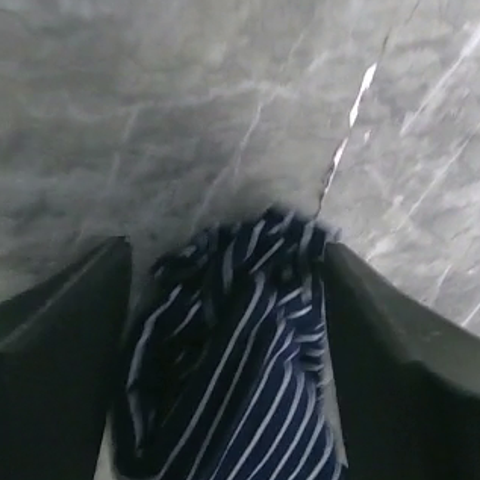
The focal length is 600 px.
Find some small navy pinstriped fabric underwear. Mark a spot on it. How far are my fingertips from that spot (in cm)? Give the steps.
Where the fingertips would meet: at (225, 253), depth ~ 14.9 cm
Small navy pinstriped fabric underwear: at (226, 455), depth ~ 14.1 cm
Ahead = object depth - fingertip depth = 14.1 - 14.9 = -0.8 cm
Right of the fingertips ~ 0.0 cm
Down from the fingertips ~ 4.8 cm
Straight-line distance = sqrt(ahead**2 + right**2 + down**2) = sqrt((-0.8)**2 + 0.0**2 + 4.8**2) = 4.9 cm
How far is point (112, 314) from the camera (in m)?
0.136
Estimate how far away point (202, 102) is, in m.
0.147
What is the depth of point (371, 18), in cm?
16.2
